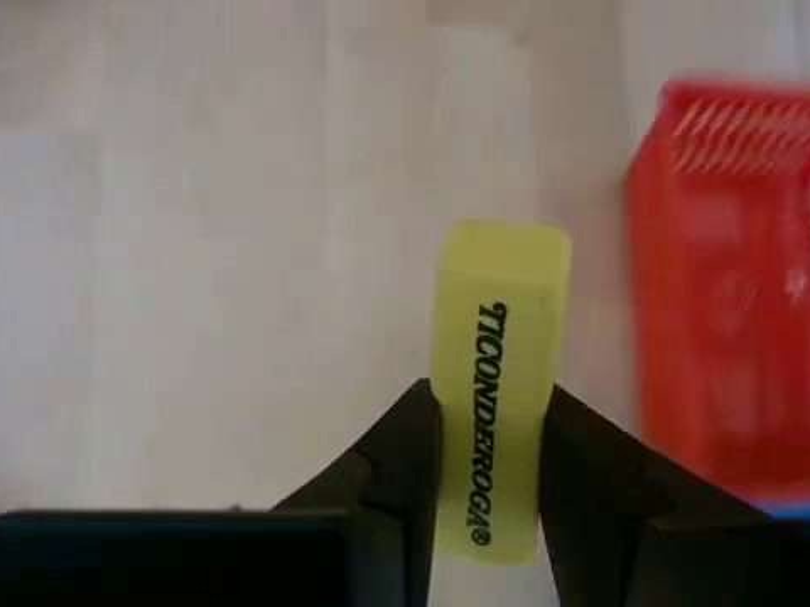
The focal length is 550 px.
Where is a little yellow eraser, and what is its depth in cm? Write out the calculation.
Pixel: (496, 386)
Opposite edges: (476, 560), (507, 223)
Size in the image = √((507 - 476)² + (560 - 223)²) = 338 px
True size ≈ 5.9 cm
Depth = focal length · true size / size in the image = 550 · 5.9 / 338 = 9.6 cm
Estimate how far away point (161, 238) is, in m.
0.23
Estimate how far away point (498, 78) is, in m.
0.26
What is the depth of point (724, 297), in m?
0.26
